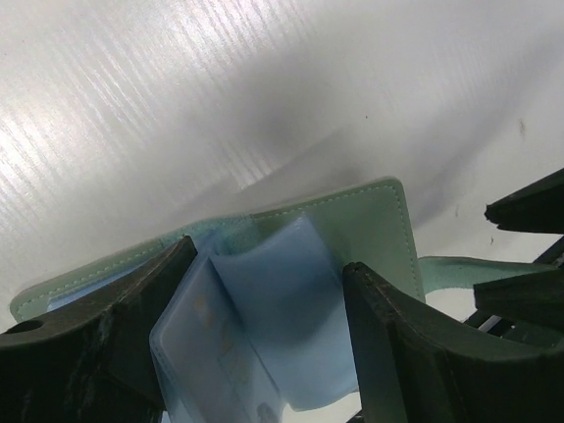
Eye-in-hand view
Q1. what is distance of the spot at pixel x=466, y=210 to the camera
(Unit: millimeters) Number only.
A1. 213

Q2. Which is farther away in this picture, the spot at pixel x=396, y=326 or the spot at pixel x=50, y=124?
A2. spot at pixel x=50, y=124

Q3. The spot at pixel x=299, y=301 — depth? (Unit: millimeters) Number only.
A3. 142

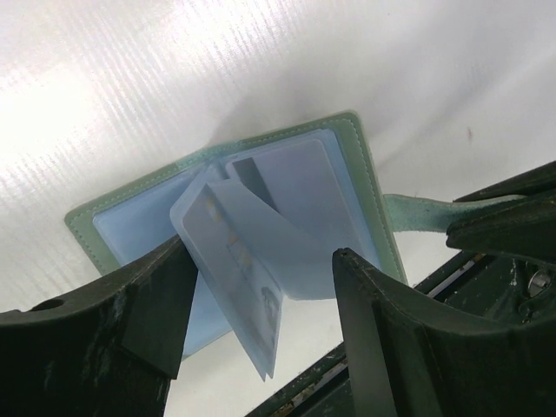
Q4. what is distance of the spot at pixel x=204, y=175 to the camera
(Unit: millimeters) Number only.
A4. 163

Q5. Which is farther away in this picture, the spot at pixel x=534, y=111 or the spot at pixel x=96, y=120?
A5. spot at pixel x=534, y=111

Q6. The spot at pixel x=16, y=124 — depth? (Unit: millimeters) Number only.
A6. 146

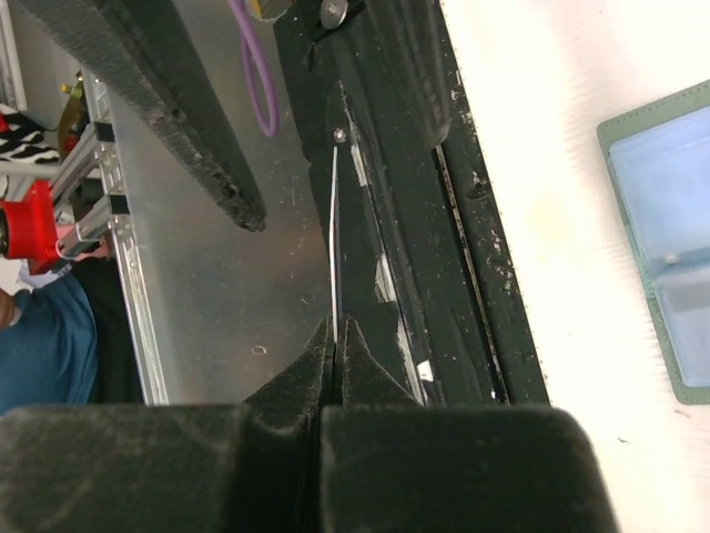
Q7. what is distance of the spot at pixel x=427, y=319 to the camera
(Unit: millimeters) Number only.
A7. 333

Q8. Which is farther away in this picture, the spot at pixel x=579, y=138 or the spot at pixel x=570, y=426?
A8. spot at pixel x=579, y=138

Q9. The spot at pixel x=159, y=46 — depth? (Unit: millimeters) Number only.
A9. 83

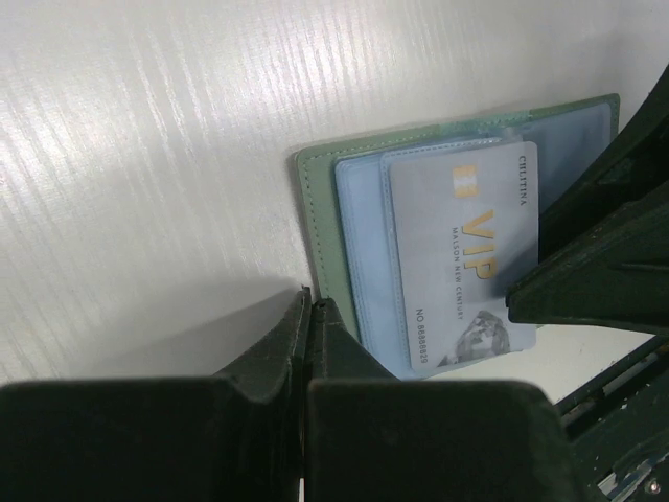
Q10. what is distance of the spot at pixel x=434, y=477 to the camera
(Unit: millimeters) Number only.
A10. 28

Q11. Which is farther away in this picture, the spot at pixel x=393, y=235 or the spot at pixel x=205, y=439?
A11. spot at pixel x=393, y=235

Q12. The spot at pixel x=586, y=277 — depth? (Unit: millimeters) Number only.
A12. 134

